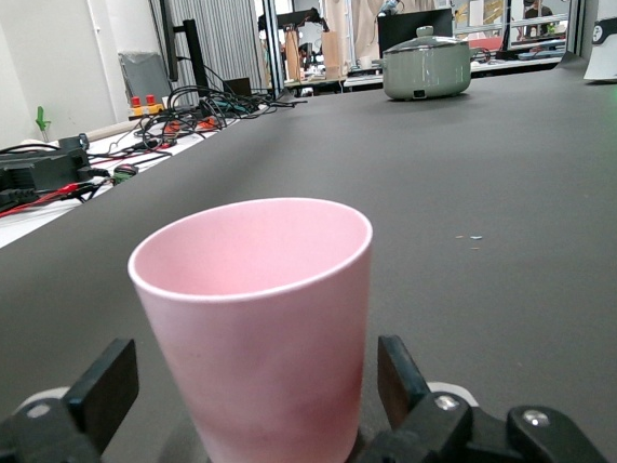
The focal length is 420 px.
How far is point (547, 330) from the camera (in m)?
0.20
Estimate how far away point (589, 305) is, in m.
0.21
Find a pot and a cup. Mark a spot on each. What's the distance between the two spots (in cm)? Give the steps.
Pot: pixel (426, 67), depth: about 112.2 cm
Cup: pixel (236, 306), depth: about 9.9 cm
Gap in the image plane: about 55.8 cm
Depth gap = 112.2 - 9.9 = 102.3 cm
Total distance = sqrt(gap in the image plane^2 + depth gap^2) = sqrt(55.8^2 + 102.3^2) = 116.5 cm
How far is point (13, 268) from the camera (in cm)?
36.0
